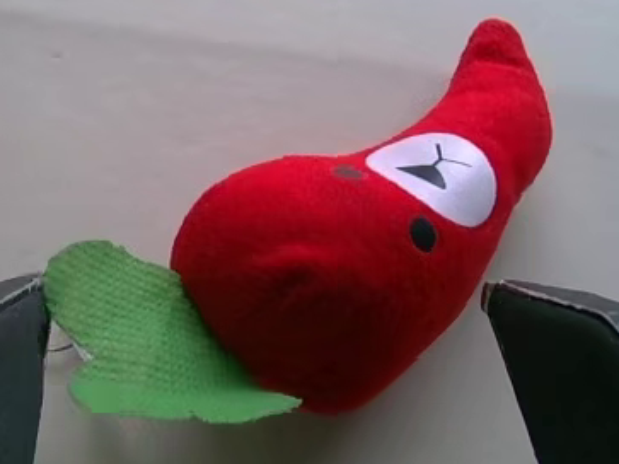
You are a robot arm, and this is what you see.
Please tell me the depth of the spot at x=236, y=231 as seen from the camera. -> ~105mm.
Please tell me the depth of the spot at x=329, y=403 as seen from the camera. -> ~116mm.
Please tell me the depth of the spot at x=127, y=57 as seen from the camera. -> ~155mm.
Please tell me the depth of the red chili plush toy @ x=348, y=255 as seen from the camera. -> ~109mm.
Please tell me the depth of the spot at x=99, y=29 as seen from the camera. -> ~156mm.
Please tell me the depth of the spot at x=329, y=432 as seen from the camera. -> ~125mm.
